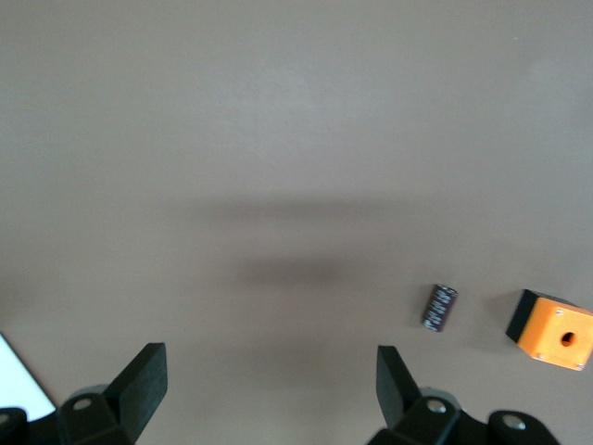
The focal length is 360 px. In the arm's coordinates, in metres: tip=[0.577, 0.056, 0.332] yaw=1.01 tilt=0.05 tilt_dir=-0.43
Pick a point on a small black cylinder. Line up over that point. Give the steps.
Small black cylinder: at (440, 307)
Spot straight below the gripper: (286, 226)
Gap right in the image ≈ 0.209 m
Gap up in the image ≈ -0.111 m
Image right, in the arm's axes = (cos(yaw), sin(yaw)) = (cos(1.01), sin(1.01)) = (0.532, 0.847)
Image up, in the arm's axes = (-sin(yaw), cos(yaw)) = (-0.847, 0.532)
Move = gap right × image right + gap up × image up = 0.209 × (0.532, 0.847) + (-0.111) × (-0.847, 0.532) = (0.205, 0.118) m
New position = tip + move = (0.577, 0.056) + (0.205, 0.118) = (0.782, 0.174) m
Distance to move = √(0.205² + 0.118²) = 0.237 m
Lined up already (within 0.02 m)? 0.237 ≥ 0.02, so no
